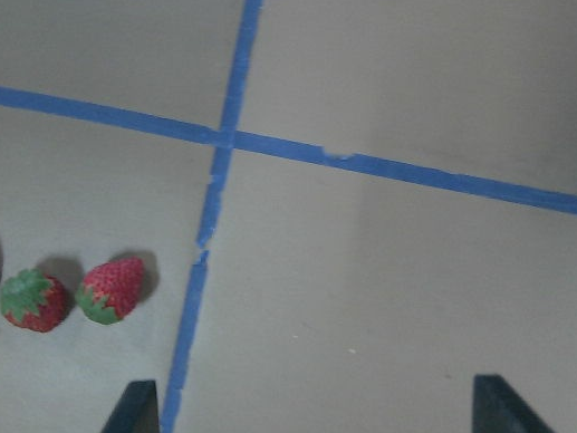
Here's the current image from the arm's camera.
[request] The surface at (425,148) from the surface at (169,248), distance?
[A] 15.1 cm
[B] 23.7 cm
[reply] [A]
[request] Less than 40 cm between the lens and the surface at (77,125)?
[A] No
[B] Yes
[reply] [B]
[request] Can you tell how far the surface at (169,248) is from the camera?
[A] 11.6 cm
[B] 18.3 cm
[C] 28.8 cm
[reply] [C]
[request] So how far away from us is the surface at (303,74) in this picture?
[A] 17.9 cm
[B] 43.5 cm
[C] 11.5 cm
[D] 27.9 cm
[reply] [D]
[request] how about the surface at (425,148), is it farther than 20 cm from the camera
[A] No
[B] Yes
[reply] [B]
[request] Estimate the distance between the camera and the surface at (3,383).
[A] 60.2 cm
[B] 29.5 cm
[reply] [B]
